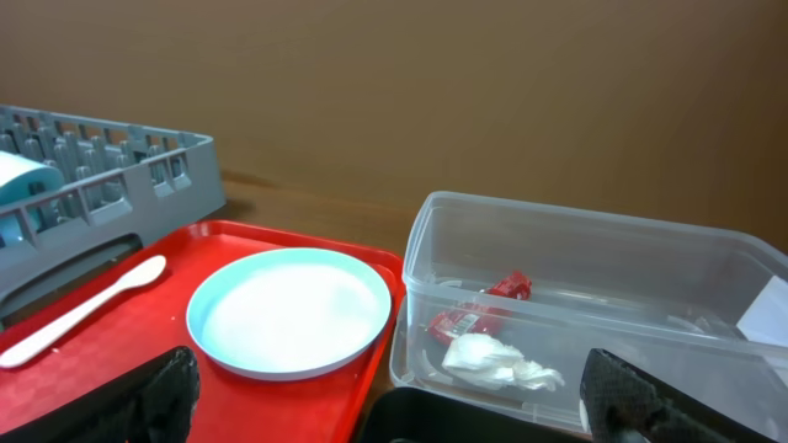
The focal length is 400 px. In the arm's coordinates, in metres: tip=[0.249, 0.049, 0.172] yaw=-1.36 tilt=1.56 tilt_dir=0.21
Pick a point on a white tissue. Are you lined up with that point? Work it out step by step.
White tissue: at (485, 362)
Going straight down, the gripper lands: below the image
Gap right in the image ~ 0.080 m
Gap up in the image ~ 0.152 m
Image right, in the arm's axes = (cos(yaw), sin(yaw)) = (cos(-1.36), sin(-1.36)) = (0.209, -0.978)
Image up, in the arm's axes = (-sin(yaw), cos(yaw)) = (0.978, 0.209)
Move = gap right * image right + gap up * image up = 0.080 * (0.209, -0.978) + 0.152 * (0.978, 0.209) = (0.165, -0.046) m
New position = tip + move = (0.249, 0.049) + (0.165, -0.046) = (0.414, 0.003) m
Length of the move = sqrt(0.165**2 + (-0.046)**2) = 0.171 m
Lined up (within 0.02 m)? 0.171 >= 0.02, so no
